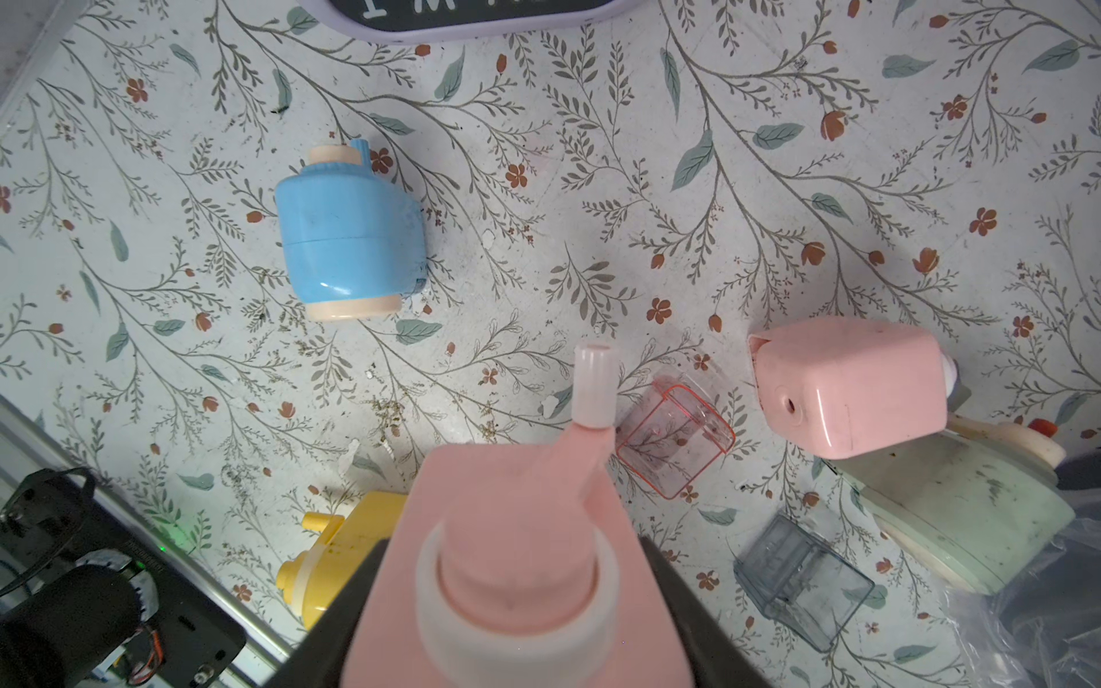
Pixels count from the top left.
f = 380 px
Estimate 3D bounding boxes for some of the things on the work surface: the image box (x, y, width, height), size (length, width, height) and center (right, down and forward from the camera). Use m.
blue toy kettle: [275, 139, 152, 183], [0.082, 0.052, 0.086], [-0.100, -0.058, 0.212] m

